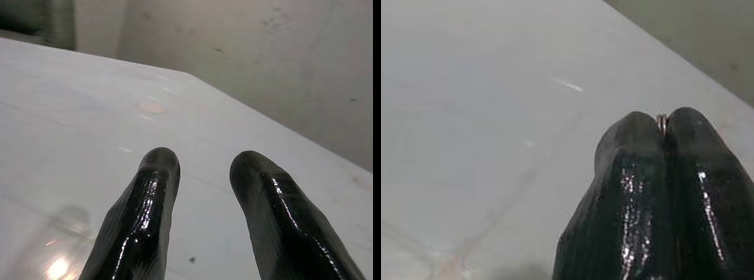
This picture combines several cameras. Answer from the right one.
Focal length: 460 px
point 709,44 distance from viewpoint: 34 inches.
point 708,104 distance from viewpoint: 18 inches.
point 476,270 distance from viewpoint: 9 inches.
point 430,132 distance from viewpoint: 13 inches.
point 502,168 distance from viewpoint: 12 inches.
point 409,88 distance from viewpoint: 15 inches.
